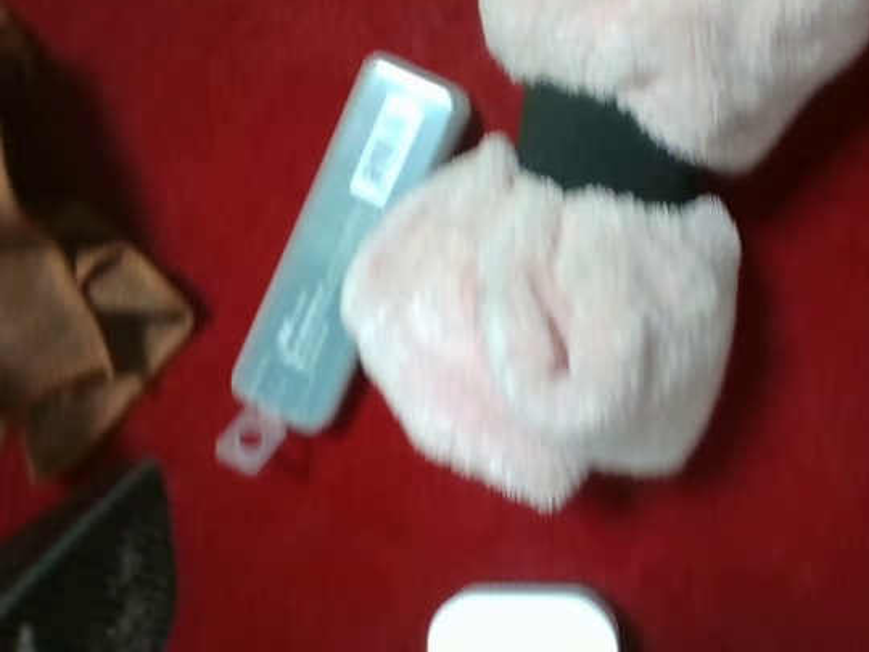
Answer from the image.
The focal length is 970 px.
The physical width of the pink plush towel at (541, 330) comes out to 10.2 centimetres.
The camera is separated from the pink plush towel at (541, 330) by 21.8 centimetres.
